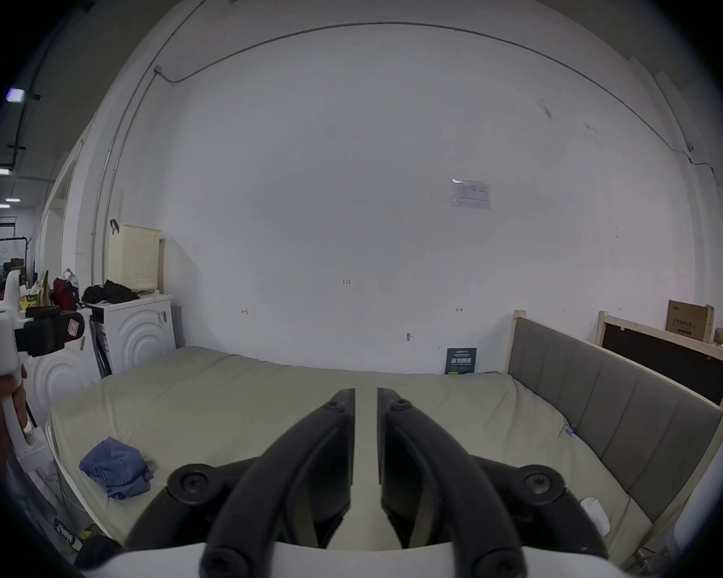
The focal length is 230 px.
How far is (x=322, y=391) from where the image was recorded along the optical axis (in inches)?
36.04

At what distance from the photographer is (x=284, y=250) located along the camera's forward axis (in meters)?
1.25

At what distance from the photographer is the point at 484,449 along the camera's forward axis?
509 millimetres

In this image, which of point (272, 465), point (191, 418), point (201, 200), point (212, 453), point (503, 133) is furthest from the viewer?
point (201, 200)

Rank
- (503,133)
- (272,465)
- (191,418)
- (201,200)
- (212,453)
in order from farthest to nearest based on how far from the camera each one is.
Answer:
(201,200), (503,133), (191,418), (212,453), (272,465)

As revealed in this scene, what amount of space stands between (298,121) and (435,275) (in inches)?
50.15

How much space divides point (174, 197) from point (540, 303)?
2674mm

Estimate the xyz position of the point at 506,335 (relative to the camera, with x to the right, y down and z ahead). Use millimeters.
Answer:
(827, 262, 1128)

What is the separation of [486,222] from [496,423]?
98.7cm

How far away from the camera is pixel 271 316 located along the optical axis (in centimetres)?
128.1

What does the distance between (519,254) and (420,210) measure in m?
0.62

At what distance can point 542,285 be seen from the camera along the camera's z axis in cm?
107.8

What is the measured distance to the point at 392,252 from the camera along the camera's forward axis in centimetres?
118.0

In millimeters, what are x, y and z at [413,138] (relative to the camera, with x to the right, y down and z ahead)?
(290, -859, 1112)

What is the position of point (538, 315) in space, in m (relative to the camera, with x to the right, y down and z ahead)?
(1.045, 0.150, 1.092)

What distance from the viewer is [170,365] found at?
3.026 ft

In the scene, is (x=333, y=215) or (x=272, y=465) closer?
(x=272, y=465)

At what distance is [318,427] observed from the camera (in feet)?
0.24

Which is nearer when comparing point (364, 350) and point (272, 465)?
point (272, 465)

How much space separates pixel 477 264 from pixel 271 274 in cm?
115.0

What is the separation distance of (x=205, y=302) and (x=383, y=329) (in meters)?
1.20

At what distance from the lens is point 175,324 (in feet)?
4.59
